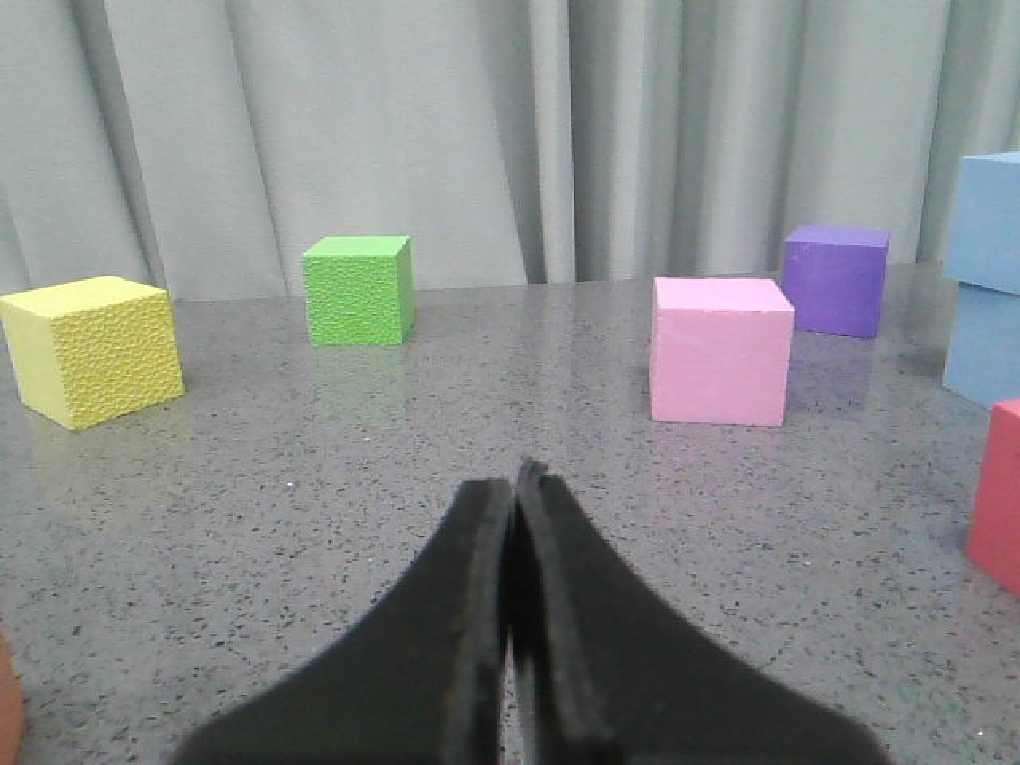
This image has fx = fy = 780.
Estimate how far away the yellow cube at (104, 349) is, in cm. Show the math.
True span: about 8.4 cm
Edge pixels: (13, 368), (174, 335)
Span in pixels = sqrt((174 - 13)^2 + (368 - 335)^2) = 164 px
Depth = focal length * true span / span in pixels = 780 * 8.4 / 164 = 40.0 cm
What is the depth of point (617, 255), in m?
0.68
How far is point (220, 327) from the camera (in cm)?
55.5
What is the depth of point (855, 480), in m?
0.33
